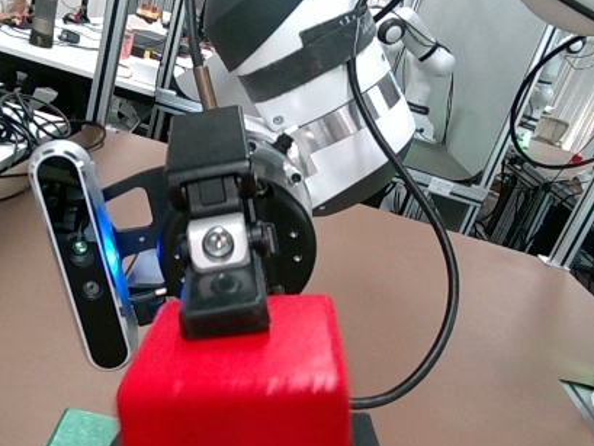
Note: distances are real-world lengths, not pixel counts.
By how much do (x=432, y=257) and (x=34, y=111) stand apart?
3.080 ft

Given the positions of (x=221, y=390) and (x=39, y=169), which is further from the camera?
(x=39, y=169)

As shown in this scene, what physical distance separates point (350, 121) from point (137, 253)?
18.7 cm

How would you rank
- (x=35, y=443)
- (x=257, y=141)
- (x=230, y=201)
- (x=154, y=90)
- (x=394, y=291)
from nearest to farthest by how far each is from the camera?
(x=230, y=201) < (x=257, y=141) < (x=35, y=443) < (x=394, y=291) < (x=154, y=90)

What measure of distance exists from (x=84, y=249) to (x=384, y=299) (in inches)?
29.02

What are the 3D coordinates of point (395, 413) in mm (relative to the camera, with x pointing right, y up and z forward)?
(117, -225, 665)

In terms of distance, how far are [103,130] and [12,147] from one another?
0.818 feet

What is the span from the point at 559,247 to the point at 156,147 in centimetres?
106.8

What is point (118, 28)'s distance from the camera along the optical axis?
124.4cm

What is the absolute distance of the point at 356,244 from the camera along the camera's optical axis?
1164mm

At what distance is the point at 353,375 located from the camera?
710 mm

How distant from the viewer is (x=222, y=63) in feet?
1.334

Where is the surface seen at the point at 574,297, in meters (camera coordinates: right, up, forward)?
(0.623, -0.167, 1.272)

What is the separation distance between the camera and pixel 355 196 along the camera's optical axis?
42.5cm

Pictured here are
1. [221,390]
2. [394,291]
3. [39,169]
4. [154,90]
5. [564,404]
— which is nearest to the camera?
[221,390]

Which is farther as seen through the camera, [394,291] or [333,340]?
[394,291]

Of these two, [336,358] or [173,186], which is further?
[173,186]

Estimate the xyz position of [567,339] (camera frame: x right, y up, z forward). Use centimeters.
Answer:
(49.4, -21.3, 103.4)

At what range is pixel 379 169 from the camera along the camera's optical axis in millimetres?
415

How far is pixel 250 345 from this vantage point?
13.4 centimetres

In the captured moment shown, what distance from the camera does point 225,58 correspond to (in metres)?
0.402

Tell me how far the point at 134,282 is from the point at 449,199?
2.149 metres

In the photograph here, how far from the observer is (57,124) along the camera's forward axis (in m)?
1.255
